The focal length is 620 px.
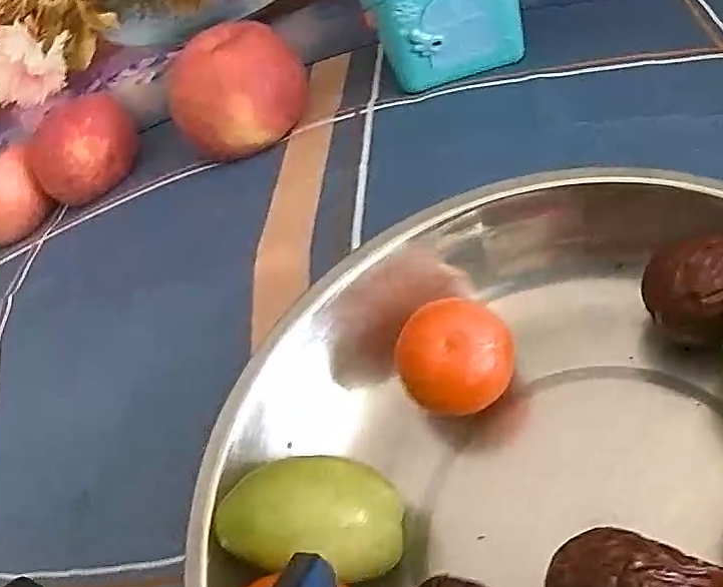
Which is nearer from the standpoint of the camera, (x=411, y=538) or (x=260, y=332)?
(x=411, y=538)

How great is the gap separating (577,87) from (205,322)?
0.664ft

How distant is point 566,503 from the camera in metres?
0.161

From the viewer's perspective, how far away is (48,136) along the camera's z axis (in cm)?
35.8

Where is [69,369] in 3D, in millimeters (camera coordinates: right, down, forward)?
(-148, 30, 283)

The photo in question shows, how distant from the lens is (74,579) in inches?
8.31

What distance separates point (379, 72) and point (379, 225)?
0.479 ft

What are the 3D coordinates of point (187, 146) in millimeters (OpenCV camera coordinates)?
(-113, -94, 373)

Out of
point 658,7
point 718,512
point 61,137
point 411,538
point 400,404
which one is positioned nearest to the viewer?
point 718,512

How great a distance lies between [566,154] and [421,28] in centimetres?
10.5

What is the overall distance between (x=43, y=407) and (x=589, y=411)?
0.831 feet

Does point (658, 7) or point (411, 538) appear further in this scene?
point (658, 7)

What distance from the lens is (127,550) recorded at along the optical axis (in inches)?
8.22

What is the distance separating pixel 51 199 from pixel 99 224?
9.0 centimetres

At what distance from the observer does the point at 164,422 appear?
0.236 m

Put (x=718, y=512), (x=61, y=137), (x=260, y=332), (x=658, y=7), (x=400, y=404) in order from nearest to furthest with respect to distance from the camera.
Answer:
(x=718, y=512) < (x=400, y=404) < (x=260, y=332) < (x=658, y=7) < (x=61, y=137)

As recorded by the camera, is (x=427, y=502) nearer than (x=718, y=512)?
No

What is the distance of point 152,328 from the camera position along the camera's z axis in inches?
10.67

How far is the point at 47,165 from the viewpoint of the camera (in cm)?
35.9

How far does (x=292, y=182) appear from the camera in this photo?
0.294 m

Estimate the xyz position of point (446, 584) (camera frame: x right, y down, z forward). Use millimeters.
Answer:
(19, 74, 143)

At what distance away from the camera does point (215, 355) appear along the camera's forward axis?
24.4 centimetres

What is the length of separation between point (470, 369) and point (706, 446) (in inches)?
2.91
